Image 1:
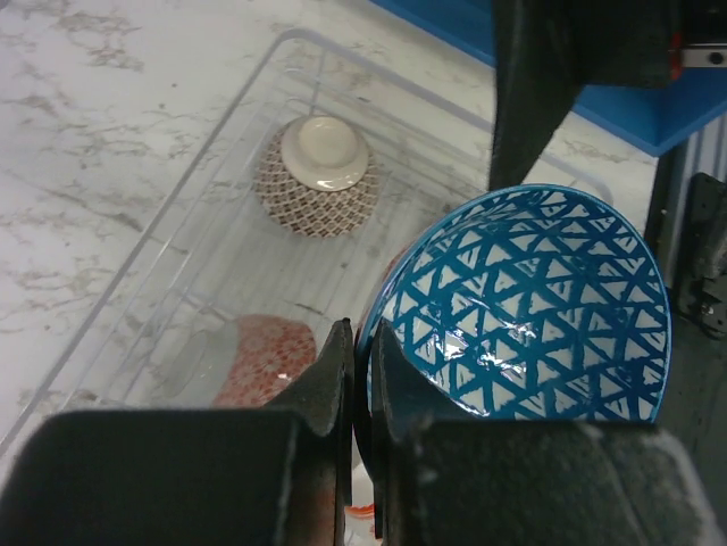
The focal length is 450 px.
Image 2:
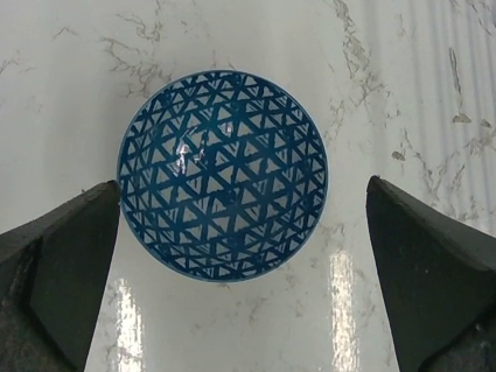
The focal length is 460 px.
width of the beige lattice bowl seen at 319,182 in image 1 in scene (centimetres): 10.4
